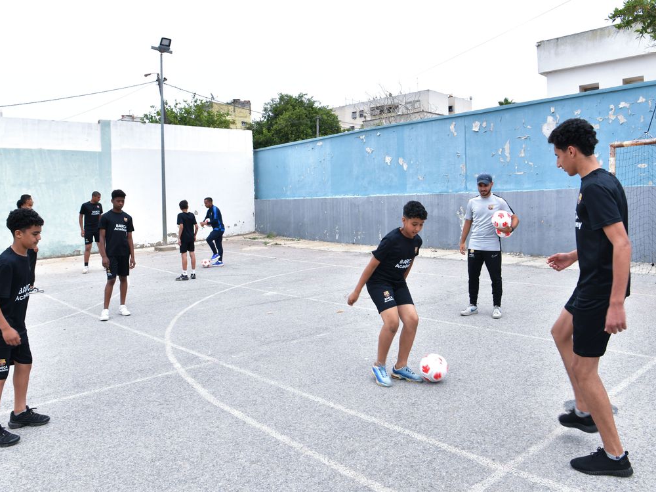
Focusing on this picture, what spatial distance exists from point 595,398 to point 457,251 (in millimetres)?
12958

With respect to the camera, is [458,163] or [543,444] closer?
[543,444]

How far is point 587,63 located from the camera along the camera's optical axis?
28832mm

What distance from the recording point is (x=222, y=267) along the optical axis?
1478 cm

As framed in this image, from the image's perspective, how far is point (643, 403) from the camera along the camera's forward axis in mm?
4357

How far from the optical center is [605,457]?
10.8 ft

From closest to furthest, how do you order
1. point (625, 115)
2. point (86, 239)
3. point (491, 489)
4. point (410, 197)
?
point (491, 489) → point (625, 115) → point (86, 239) → point (410, 197)

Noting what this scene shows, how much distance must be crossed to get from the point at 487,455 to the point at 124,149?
66.2 ft

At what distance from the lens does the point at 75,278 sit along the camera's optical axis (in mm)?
13803

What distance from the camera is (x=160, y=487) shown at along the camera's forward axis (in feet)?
11.1

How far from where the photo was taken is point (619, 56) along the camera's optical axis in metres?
27.9

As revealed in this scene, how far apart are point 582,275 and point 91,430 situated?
3.85 meters

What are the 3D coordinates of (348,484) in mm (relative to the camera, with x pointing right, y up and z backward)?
(125, -1478, -3319)

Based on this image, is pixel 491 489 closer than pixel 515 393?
Yes

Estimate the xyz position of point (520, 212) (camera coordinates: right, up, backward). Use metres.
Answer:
(5.24, 0.90, -14.47)

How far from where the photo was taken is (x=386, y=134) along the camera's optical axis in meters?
18.6

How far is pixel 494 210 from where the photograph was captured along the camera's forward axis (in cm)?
765

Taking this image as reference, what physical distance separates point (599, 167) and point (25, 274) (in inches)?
170

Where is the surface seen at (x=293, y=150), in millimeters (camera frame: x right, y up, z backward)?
(-1475, 4114, -23098)

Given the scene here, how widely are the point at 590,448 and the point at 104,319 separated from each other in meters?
7.17

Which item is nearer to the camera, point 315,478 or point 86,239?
point 315,478

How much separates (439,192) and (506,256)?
3.28 meters

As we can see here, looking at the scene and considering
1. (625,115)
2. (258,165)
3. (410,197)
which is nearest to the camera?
(625,115)
